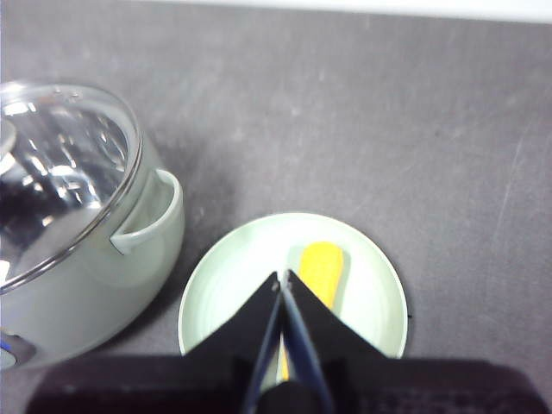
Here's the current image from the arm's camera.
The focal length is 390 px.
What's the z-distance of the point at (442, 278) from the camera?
37.1 cm

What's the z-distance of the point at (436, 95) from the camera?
53.0 cm

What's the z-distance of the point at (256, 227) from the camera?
40.3 cm

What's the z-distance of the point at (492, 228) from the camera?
39.8 cm

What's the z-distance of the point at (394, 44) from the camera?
61.3 cm

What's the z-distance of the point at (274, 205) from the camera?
44.7 cm

